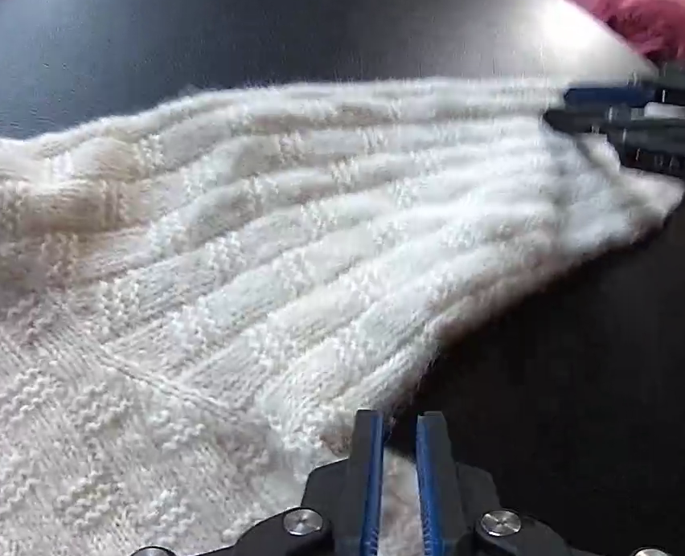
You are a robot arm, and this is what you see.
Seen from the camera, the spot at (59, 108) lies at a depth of 0.176m.
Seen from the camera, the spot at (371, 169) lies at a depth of 0.199m.
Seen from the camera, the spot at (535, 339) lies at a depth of 0.196m.
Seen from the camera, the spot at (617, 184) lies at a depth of 0.250m.
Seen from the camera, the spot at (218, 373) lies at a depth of 0.140m.
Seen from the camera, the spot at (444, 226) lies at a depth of 0.190m.
